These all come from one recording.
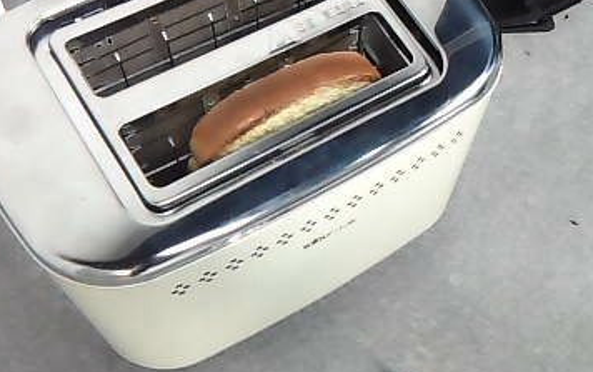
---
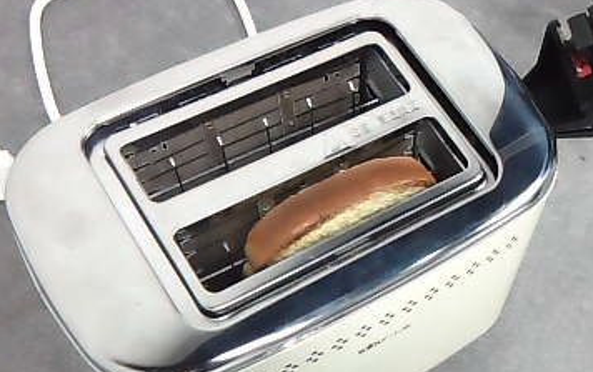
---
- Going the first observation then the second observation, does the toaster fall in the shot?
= yes
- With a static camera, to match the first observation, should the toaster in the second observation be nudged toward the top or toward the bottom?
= toward the top
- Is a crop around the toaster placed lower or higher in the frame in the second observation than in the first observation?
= lower
